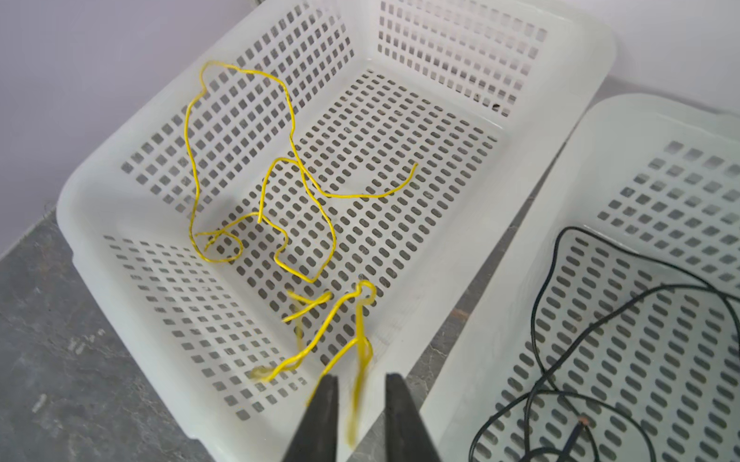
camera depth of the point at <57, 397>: 27.9 cm
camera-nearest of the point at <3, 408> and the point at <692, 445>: the point at <692, 445>
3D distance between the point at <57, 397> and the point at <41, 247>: 15.7 cm
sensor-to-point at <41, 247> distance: 33.5 cm
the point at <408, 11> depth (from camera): 29.8 cm
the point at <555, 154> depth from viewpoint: 18.8 cm
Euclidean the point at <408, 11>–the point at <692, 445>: 38.0 cm
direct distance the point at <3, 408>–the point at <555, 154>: 48.5 cm
